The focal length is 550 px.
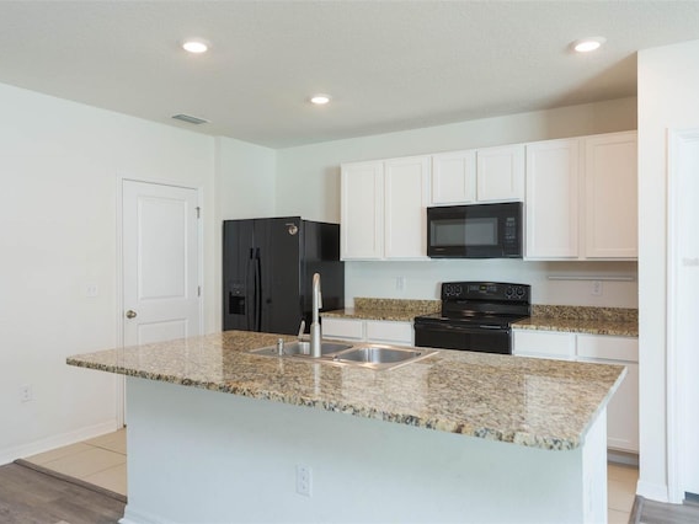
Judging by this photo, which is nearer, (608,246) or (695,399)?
(695,399)

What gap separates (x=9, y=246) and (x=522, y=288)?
3.58m

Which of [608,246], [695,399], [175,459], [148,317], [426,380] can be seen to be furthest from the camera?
[148,317]

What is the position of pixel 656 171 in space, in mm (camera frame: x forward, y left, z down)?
(2962, -1633, -482)

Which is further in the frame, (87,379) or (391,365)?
(87,379)

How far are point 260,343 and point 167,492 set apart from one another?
0.80 meters

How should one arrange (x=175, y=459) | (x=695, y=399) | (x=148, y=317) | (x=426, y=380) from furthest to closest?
(x=148, y=317) > (x=695, y=399) > (x=175, y=459) > (x=426, y=380)

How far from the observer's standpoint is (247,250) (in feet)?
15.5

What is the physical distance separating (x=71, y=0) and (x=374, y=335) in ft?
9.69

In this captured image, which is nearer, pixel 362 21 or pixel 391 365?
pixel 391 365

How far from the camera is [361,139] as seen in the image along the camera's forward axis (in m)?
4.98

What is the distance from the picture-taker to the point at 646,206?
9.80 feet

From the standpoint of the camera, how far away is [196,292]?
4.79 m

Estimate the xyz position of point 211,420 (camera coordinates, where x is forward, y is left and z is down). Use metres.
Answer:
(2.35, 0.60, 0.68)

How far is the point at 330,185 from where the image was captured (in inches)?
205

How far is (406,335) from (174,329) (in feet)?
6.46

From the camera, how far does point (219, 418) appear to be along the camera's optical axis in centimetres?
232

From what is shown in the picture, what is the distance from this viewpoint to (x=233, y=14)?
2463mm

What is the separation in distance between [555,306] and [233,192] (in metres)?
2.92

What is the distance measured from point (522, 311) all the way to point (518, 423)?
285 centimetres

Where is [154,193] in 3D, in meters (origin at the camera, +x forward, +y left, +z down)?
(4.41, 1.59, -0.56)

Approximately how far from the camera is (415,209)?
4.34 m

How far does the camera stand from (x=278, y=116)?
4211 mm
